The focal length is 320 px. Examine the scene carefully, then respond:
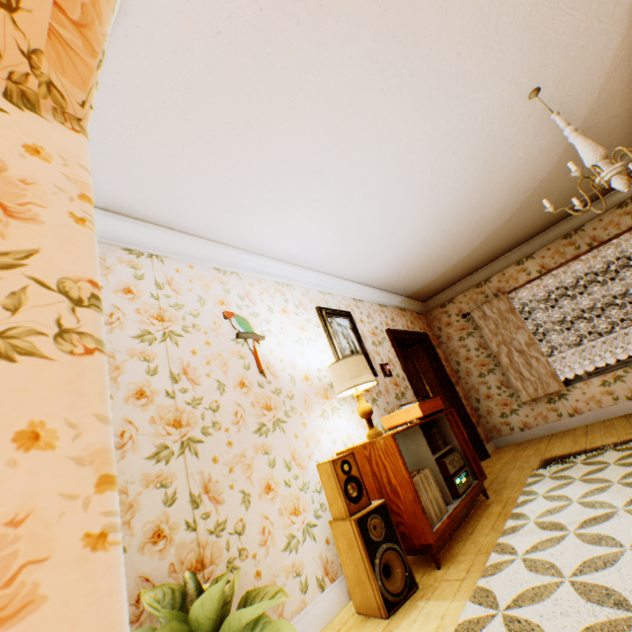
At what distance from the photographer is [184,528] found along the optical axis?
1.87m

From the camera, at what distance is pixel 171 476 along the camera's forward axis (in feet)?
6.41

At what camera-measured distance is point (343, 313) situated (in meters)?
4.38

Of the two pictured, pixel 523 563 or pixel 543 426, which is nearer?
pixel 523 563

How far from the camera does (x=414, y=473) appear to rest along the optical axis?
285cm

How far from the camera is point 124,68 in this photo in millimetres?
1726

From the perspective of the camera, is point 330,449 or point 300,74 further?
point 330,449

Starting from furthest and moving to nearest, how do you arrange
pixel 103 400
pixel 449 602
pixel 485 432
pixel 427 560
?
pixel 485 432 → pixel 427 560 → pixel 449 602 → pixel 103 400

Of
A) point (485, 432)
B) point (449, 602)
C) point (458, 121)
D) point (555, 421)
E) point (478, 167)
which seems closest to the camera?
point (449, 602)

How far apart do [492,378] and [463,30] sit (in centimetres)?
568

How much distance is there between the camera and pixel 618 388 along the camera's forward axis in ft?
16.4

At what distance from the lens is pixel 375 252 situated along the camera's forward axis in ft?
14.5

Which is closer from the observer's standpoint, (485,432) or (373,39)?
(373,39)

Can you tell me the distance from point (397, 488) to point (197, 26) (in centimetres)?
331

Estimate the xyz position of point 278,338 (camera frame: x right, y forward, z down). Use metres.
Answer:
(-0.39, 3.29, 0.23)

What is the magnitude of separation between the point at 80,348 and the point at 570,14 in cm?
364

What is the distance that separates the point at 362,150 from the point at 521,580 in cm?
320

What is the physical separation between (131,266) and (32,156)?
1.70 metres

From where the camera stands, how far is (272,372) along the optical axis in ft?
9.77

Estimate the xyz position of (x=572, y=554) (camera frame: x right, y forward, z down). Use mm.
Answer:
(1515, 1868, 1410)

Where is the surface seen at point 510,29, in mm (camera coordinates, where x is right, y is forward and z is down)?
(1374, 2238, -2032)

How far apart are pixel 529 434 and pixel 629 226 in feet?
12.6

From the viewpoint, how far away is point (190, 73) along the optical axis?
1.84 metres
